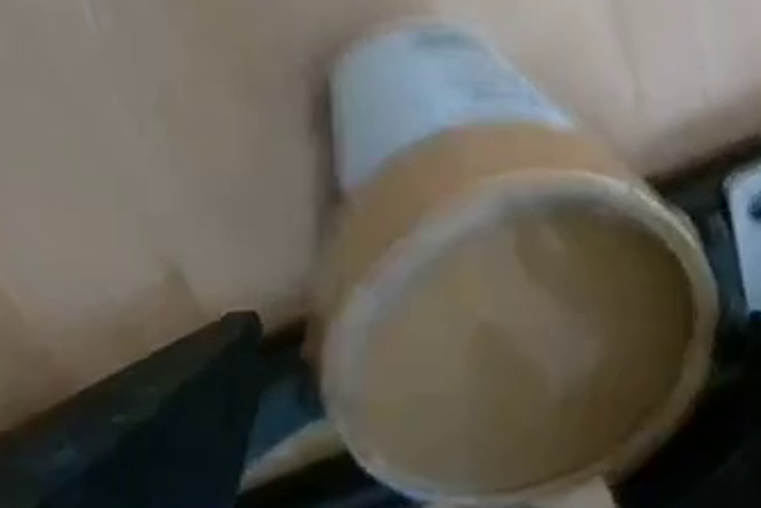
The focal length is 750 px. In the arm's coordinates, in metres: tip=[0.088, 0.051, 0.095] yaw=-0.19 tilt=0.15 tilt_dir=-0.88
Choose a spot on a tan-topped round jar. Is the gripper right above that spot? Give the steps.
Tan-topped round jar: at (495, 324)
Where the gripper would land: (512, 350)
Offset right in the picture ~ -0.003 m
Offset up in the picture ~ 0.005 m
Picture right, in the arm's axes = (cos(yaw), sin(yaw)) = (cos(-0.19), sin(-0.19)) = (0.982, -0.189)
Picture up, in the arm's axes = (-sin(yaw), cos(yaw)) = (0.189, 0.982)
Move = offset right * picture right + offset up * picture up = -0.003 * (0.982, -0.189) + 0.005 * (0.189, 0.982) = (-0.002, 0.005) m
New position = tip + move = (0.088, 0.051) + (-0.002, 0.005) = (0.086, 0.056) m
Distance to move = sqrt((-0.002)**2 + 0.005**2) = 0.005 m
Lined up (within 0.02 m)? 0.005 < 0.02, so yes
